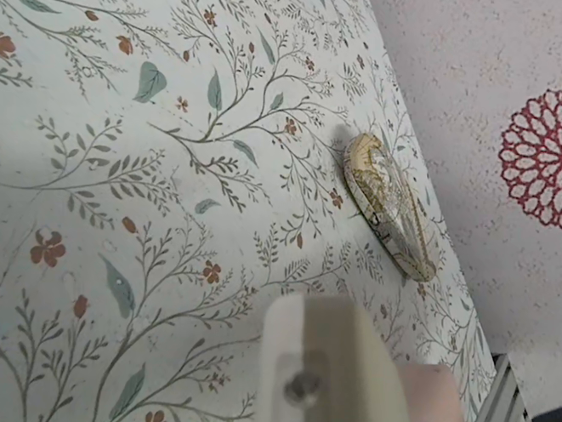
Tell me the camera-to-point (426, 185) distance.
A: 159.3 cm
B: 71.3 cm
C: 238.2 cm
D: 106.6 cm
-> B: 71.3 cm
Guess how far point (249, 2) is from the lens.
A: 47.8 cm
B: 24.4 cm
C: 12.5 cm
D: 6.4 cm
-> A: 47.8 cm
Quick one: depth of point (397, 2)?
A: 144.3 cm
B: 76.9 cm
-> B: 76.9 cm
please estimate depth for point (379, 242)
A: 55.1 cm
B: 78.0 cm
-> A: 55.1 cm
